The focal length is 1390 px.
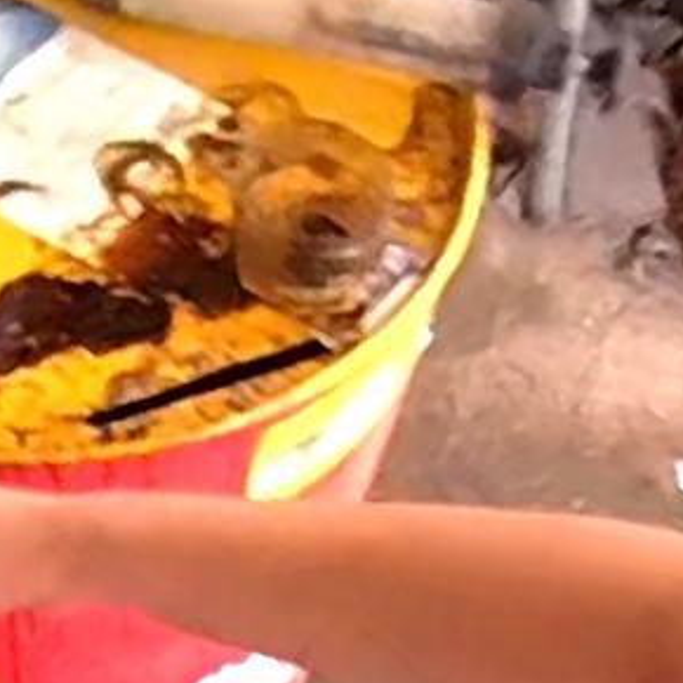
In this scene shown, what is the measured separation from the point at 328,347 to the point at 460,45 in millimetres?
224

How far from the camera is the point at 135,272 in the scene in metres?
0.822

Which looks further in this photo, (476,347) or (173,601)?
(476,347)

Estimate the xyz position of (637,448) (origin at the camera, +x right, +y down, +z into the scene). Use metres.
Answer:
(0.391, 0.144, 1.876)

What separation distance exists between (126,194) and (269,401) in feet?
0.559

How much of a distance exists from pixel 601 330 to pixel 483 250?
210mm

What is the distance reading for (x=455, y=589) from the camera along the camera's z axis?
451mm

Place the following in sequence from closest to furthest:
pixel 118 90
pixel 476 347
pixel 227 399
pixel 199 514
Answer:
pixel 199 514 < pixel 227 399 < pixel 118 90 < pixel 476 347

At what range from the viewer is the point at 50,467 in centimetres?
71.7

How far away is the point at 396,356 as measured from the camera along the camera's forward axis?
89.5cm

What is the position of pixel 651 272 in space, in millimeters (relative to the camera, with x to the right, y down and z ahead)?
(435, -94, 2026)

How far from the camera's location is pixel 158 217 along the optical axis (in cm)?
84.9

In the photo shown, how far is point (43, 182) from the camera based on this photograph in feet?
2.767

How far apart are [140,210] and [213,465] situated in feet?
0.573

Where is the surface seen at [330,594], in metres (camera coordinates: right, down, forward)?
(-0.003, 0.086, 0.469)

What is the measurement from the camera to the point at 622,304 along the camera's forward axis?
2.005m

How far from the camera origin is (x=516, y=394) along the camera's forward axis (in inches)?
71.97

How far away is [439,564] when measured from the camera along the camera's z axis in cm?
45.3

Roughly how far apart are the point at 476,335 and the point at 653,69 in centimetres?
44.1

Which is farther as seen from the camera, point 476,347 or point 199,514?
point 476,347

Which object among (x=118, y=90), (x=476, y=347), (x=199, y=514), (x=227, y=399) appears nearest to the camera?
(x=199, y=514)

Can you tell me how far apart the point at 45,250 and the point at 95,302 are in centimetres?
4.5
